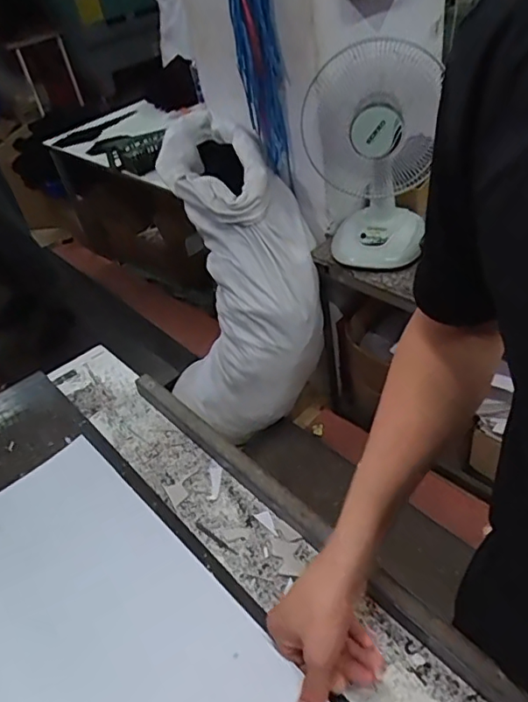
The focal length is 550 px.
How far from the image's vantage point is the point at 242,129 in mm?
1519

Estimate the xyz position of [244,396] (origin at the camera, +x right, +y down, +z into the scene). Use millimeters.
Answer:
(-57, 135, 1620)

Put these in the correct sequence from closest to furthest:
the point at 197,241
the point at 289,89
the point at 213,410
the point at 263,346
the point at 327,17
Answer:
the point at 327,17, the point at 289,89, the point at 263,346, the point at 213,410, the point at 197,241

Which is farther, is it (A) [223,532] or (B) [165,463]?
(B) [165,463]

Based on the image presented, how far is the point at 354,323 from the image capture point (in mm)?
1735

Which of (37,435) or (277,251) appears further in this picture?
(277,251)

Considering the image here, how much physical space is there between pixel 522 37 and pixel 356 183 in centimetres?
138.1

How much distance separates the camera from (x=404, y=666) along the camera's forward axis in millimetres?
515

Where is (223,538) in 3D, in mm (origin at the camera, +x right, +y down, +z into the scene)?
(-47, 219, 639)

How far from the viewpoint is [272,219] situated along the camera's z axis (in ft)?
4.834

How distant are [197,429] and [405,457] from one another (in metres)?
0.337

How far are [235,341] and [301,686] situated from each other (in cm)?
118.3

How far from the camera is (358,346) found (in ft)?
5.725

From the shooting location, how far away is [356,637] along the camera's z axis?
1.572 feet

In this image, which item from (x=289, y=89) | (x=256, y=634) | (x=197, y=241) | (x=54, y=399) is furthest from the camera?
(x=197, y=241)

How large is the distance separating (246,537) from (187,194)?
1033 millimetres

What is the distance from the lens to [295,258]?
1526mm

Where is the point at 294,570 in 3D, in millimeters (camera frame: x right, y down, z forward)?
(33, 239, 597)

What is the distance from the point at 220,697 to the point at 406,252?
1150 mm

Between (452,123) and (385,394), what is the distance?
262mm

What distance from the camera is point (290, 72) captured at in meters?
1.347

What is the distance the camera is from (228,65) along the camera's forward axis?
1563 mm

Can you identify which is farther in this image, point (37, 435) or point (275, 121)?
point (275, 121)
